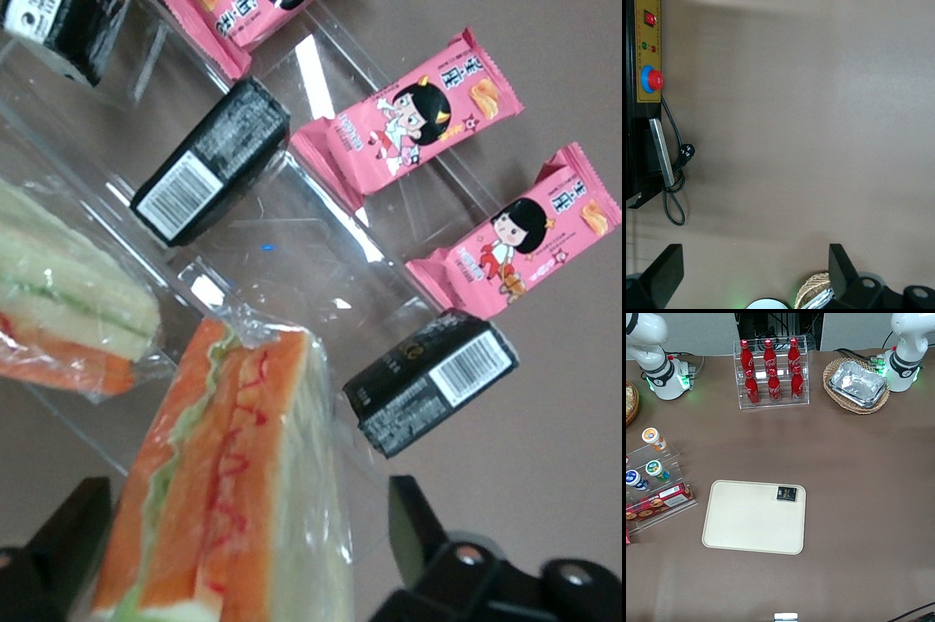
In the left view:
Question: Which is more close to camera, the spot at [479, 599] or the sandwich at [236, 493]?
Answer: Closer: the spot at [479, 599]

Question: distance from camera to the spot at [425, 455] (inches)? Round it.
Answer: Approximately 15 in.

Question: Let me know the depth of the spot at [549, 315]. (Unit: inches) Round it.
Answer: About 15 in.

Question: What depth would a depth sensor at the camera report for the spot at [505, 276] (inches)? Round it.
Answer: The camera is 12 in from the spot at [505, 276].

